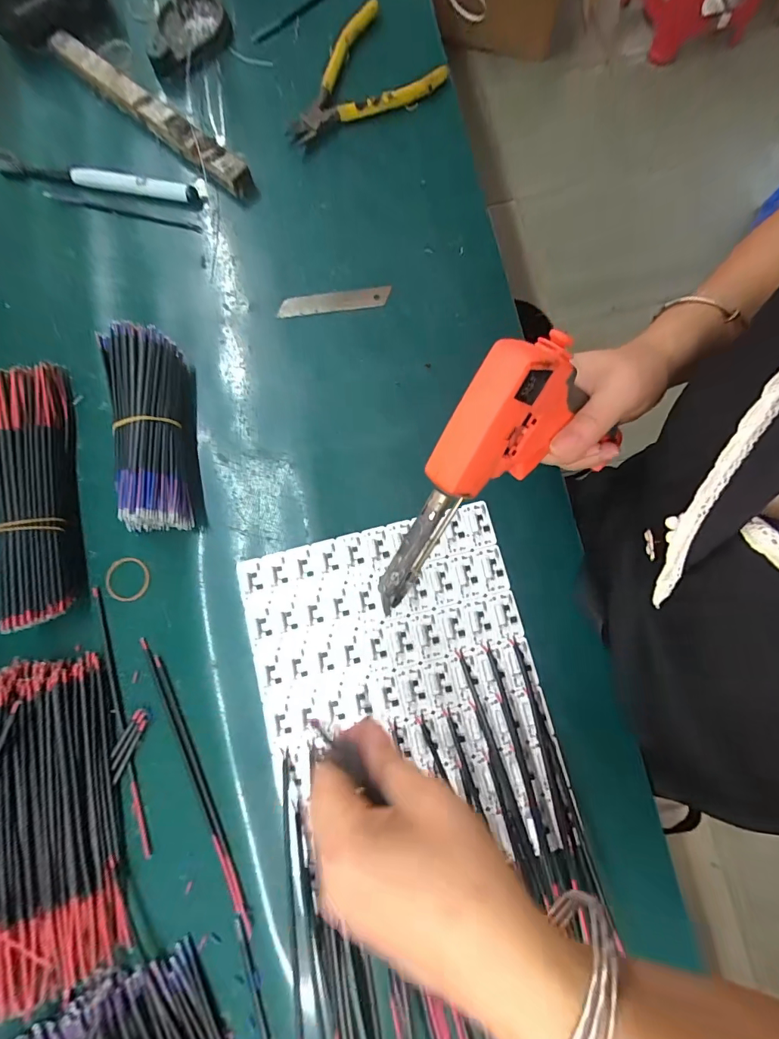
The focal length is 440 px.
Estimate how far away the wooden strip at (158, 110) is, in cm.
38.1
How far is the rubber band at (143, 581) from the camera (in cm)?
33.5
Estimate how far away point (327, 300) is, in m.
0.372
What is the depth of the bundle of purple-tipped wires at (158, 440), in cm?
32.7
